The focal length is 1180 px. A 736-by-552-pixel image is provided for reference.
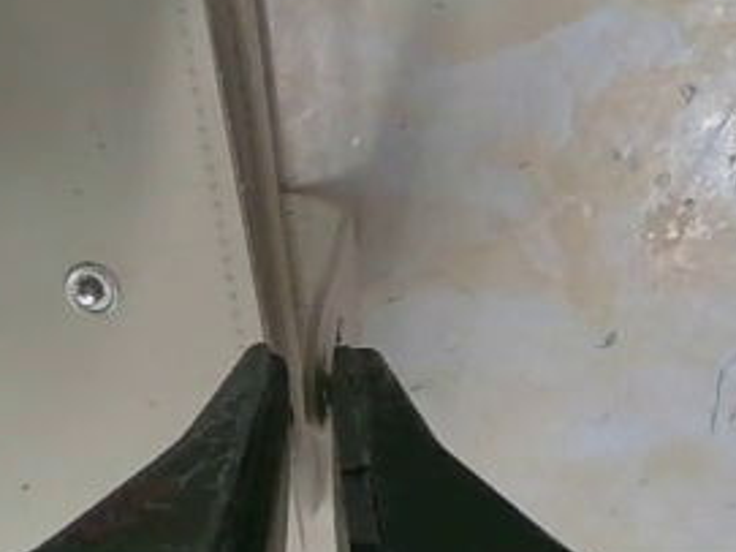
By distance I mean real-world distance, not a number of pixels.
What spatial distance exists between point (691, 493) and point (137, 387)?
0.324ft

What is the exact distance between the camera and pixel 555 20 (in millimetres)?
180

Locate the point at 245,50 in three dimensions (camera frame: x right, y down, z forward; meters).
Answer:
(-0.019, -0.036, 0.183)

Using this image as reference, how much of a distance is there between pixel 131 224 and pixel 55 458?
0.158 ft

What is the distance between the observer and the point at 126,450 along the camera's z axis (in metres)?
0.196

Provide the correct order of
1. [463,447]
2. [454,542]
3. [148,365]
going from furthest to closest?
[463,447]
[148,365]
[454,542]

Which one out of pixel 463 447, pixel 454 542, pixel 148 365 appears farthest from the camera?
pixel 463 447

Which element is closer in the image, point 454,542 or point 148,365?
point 454,542

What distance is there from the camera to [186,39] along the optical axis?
0.167 m

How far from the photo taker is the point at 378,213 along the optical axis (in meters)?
0.196

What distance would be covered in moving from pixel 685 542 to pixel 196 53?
12.4 centimetres

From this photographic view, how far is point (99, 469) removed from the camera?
0.199 meters

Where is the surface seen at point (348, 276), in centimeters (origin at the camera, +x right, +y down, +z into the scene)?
(-0.3, 0.0, 20.0)

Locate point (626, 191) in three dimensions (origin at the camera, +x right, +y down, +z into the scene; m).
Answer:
(0.041, -0.014, 0.190)

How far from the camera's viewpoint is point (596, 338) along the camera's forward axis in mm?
201

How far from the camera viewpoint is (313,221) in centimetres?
19.6

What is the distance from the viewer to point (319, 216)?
0.196m

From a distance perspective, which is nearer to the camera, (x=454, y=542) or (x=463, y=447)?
(x=454, y=542)

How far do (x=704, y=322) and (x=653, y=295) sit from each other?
10 millimetres

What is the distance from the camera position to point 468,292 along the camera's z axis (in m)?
0.200

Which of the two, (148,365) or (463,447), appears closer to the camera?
(148,365)

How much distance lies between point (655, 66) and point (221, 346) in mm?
80

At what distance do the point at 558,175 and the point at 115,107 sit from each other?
0.233 ft
